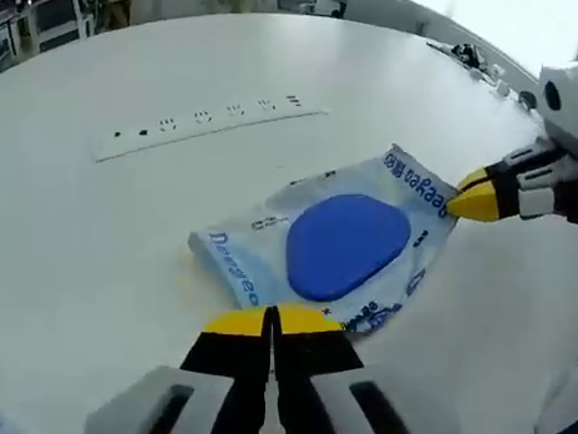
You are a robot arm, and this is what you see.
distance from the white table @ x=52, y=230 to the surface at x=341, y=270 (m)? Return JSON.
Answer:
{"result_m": 0.247}
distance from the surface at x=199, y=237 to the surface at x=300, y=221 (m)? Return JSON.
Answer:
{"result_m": 0.078}
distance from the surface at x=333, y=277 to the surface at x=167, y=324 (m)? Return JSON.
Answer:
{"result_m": 0.117}
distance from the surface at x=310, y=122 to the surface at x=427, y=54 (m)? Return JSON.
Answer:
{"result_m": 0.842}
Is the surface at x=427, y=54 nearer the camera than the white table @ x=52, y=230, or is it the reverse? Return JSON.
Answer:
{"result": "white table @ x=52, y=230"}
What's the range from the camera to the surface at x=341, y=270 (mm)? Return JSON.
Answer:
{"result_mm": 182}
